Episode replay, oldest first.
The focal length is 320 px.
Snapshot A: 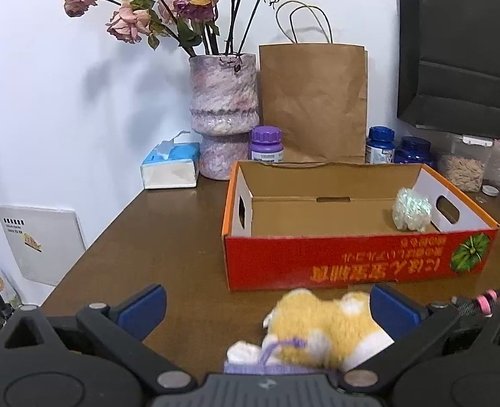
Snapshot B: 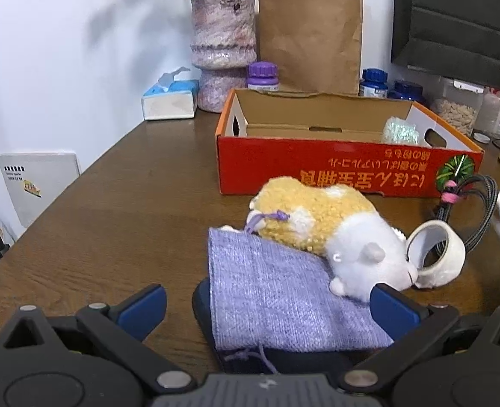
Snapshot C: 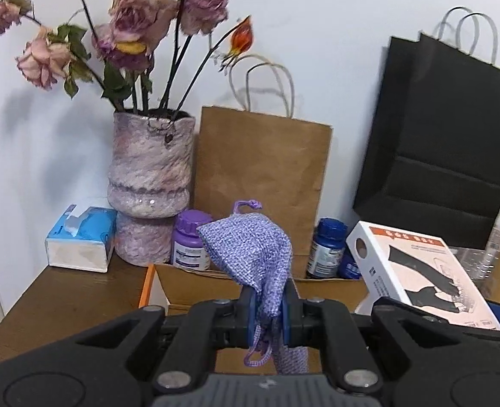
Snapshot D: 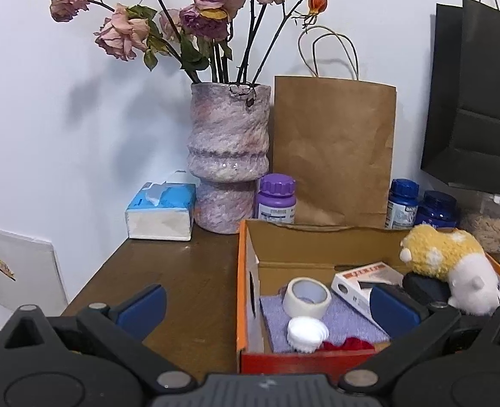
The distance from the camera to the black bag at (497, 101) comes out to 38.9 cm.
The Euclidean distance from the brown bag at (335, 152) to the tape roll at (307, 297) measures 24.9 cm.
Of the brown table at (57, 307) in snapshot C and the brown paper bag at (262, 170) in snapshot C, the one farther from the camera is the brown paper bag.
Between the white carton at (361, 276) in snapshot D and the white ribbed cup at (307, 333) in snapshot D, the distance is 12.3 cm.
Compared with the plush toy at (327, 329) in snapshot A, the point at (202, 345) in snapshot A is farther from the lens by 5.6 cm.
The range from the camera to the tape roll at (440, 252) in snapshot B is 22.3 cm.
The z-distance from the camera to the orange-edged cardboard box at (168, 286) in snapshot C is 40.0 cm.
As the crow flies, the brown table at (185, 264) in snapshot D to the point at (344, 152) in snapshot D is 29.8 cm.
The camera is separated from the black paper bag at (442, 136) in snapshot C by 42.5 cm.
